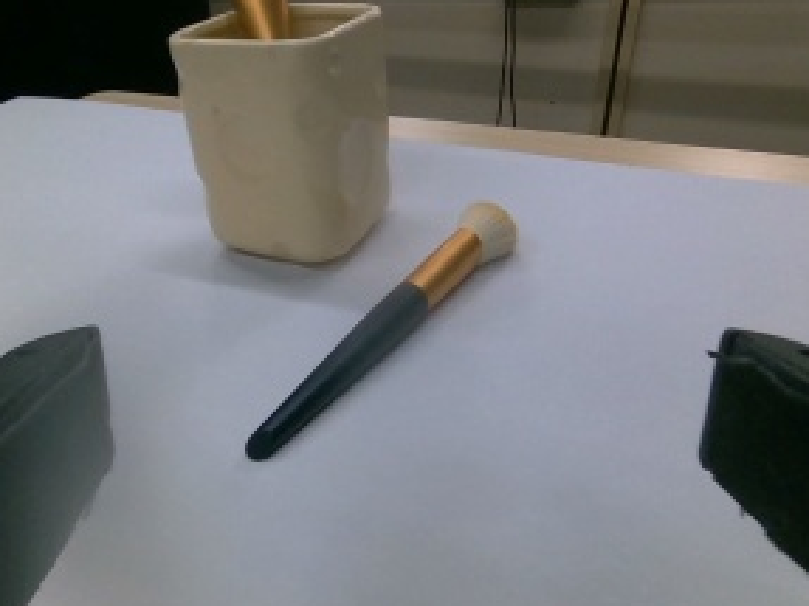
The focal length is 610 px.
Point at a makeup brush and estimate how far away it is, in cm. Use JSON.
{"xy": [480, 243], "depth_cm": 28.4}
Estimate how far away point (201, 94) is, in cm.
27.2
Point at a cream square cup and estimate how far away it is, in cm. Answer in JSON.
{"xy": [286, 97], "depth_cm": 25.3}
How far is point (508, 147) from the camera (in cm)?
47.0
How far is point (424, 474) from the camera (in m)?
0.199
